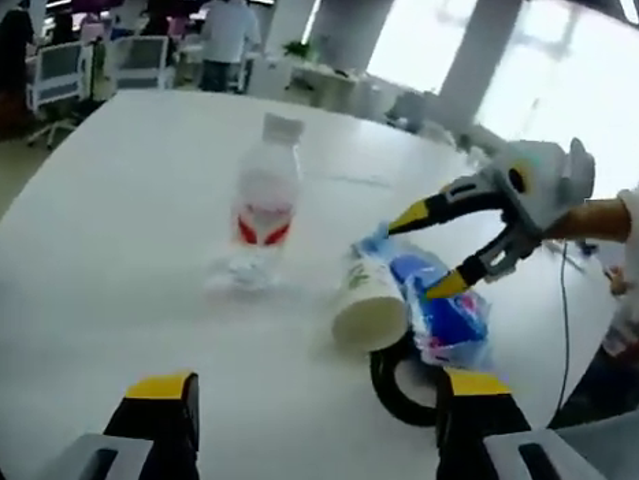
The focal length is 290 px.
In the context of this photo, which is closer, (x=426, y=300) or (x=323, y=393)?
(x=323, y=393)

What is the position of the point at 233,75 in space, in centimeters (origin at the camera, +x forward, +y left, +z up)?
(236.3, 79.8, 157.3)

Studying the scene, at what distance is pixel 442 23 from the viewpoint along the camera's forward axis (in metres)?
2.590

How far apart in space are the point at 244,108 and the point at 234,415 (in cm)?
83.5

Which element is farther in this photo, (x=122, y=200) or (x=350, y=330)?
(x=122, y=200)

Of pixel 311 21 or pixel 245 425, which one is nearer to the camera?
pixel 245 425

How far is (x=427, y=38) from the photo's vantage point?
2856mm

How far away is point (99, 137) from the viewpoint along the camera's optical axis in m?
0.450

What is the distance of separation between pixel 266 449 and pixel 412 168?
0.798 metres

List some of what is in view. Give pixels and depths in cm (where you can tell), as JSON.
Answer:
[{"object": "plastic packet", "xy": [444, 305], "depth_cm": 30.3}, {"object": "water bottle", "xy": [264, 209]}, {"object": "table", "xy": [115, 257], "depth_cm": 26.0}]

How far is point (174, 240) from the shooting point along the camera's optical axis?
0.311m

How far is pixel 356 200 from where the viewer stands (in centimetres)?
52.4

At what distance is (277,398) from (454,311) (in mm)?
203

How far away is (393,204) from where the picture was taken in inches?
22.29

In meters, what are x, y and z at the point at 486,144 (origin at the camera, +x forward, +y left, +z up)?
(2.285, -1.556, 0.902)

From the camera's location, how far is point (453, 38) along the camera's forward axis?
2.509 metres

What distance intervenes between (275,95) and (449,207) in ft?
9.946

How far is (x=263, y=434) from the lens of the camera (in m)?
0.183
